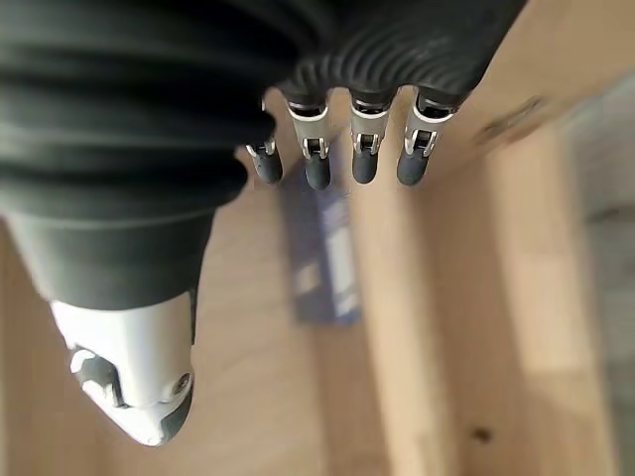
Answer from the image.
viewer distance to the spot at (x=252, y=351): 61.1 cm
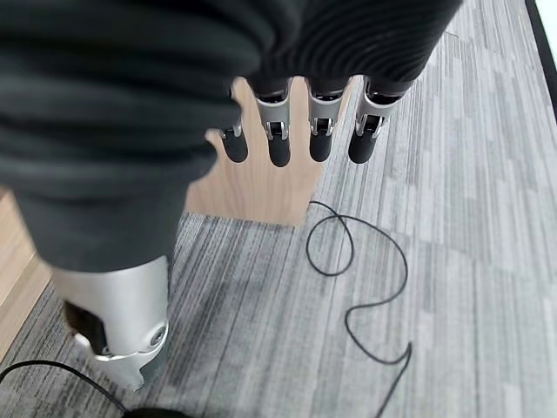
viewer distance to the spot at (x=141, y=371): 6.9 cm
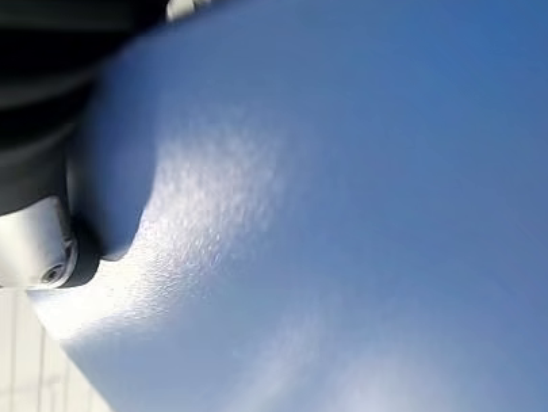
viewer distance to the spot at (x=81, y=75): 6.5 cm
